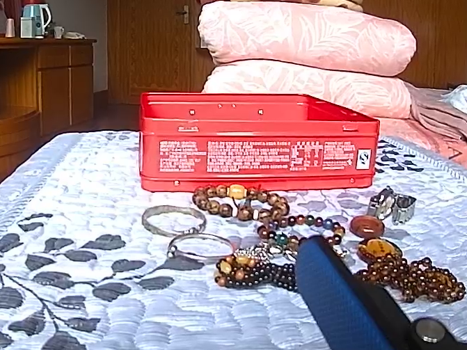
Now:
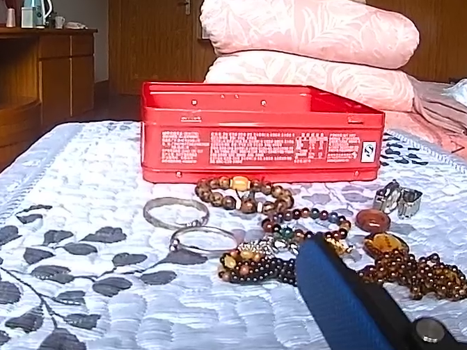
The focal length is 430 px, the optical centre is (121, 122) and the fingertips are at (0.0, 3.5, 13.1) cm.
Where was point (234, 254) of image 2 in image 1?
[230, 260]
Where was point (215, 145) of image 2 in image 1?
[212, 154]
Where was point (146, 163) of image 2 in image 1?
[144, 172]
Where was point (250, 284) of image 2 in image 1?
[245, 289]
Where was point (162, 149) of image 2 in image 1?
[160, 159]
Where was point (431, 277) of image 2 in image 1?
[423, 280]
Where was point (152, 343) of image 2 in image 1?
[150, 345]
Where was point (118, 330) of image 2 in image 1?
[117, 333]
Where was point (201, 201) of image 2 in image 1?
[198, 209]
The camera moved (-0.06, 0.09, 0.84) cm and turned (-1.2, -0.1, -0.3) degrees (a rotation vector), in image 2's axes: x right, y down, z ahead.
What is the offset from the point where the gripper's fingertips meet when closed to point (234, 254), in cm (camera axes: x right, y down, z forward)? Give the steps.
Match in image 1: (230, 260)
Lens distortion: too large to triangulate
Depth ≈ 23.0 cm
Right of the camera ≈ 6.4 cm
Down from the camera ≈ 7.5 cm
Offset = (right, down, depth) − fingertips = (6.4, 7.5, 23.0) − (0.0, 3.5, 13.1) = (6.4, 4.0, 9.9) cm
Between the fingers? no
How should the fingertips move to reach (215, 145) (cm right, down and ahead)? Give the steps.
Match in image 1: (212, 154)
Lens distortion: small
Without the rotation = (212, 154) rotated by (1.2, 0.1, 0.3) degrees = (213, 145)
Parallax in x = 213 − 215 = -2 px, too small to triangulate
Depth ≈ 37.9 cm
Right of the camera = (x − centre x) × depth / focal length = (215 − 121) × 37.9 / 430 = 8.3 cm
Down from the camera = (y − centre y) × depth / focal length = (145 − 122) × 37.9 / 430 = 2.0 cm
Offset = (right, down, depth) − fingertips = (8.3, 2.0, 37.9) − (0.0, 3.5, 13.1) = (8.3, -1.5, 24.8) cm
Between the fingers? no
